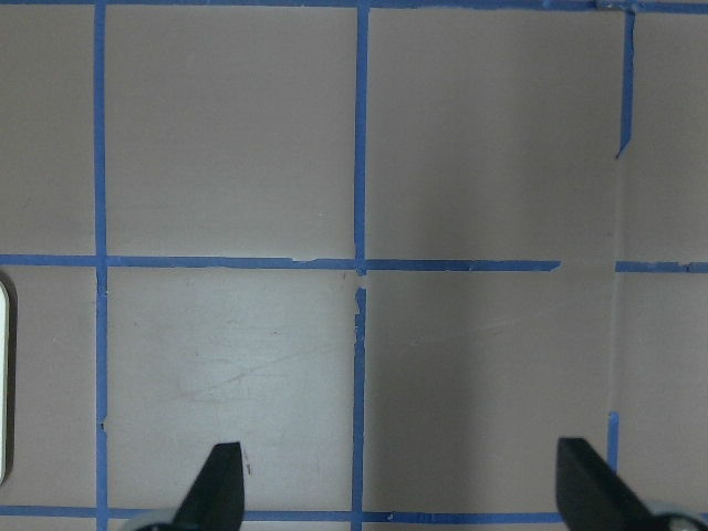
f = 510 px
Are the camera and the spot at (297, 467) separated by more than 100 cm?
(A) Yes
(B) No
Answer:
(B)
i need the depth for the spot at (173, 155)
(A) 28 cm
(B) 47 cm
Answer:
(B)
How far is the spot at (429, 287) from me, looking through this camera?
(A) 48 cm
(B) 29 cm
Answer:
(A)
